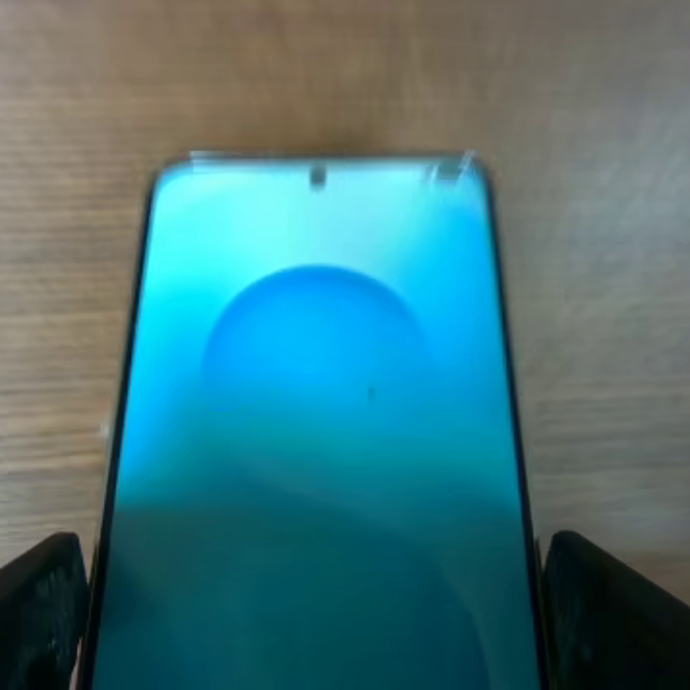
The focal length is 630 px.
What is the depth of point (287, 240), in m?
0.111
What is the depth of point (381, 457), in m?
0.100
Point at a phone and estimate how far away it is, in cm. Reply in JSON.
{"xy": [314, 557], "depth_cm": 9.4}
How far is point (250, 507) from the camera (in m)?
0.096
